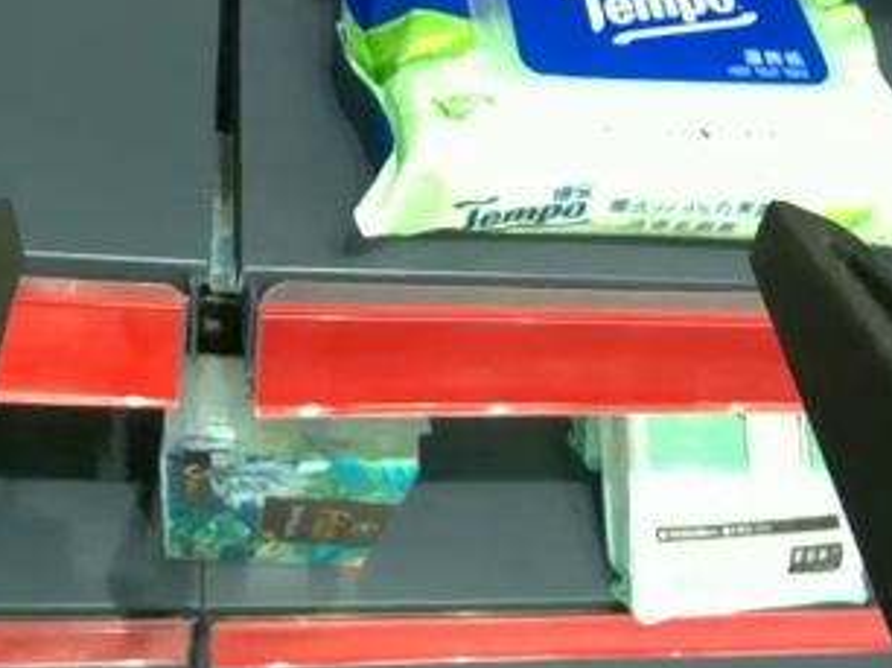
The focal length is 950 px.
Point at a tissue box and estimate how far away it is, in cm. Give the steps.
Pixel: (284, 488)
Endpoints: (165, 457), (418, 468)
Span in the image = sqrt((418 - 165)^2 + (468 - 457)^2) = 253 px
Actual span: about 12.9 cm
Distance from the camera = focal length * actual span / span in the image = 950 * 12.9 / 253 = 48.4 cm
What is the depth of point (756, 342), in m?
0.304
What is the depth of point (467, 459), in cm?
70.0
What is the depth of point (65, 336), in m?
0.276
